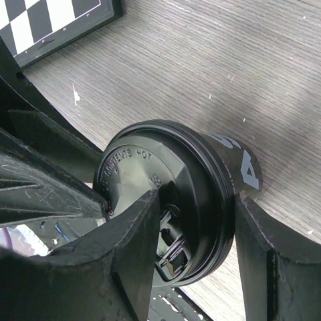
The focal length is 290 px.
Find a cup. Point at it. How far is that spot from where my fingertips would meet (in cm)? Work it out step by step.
Where the fingertips would meet: at (196, 199), depth ~ 14.9 cm
Cup: at (244, 167), depth ~ 20.4 cm
Ahead = object depth - fingertip depth = 20.4 - 14.9 = 5.5 cm
Right of the fingertips ~ 3.3 cm
Down from the fingertips ~ -1.6 cm
Distance = sqrt(ahead**2 + right**2 + down**2) = sqrt(5.5**2 + 3.3**2 + (-1.6)**2) = 6.6 cm
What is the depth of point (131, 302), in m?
0.084
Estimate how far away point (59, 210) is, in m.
0.161
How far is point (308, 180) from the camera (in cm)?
20.3
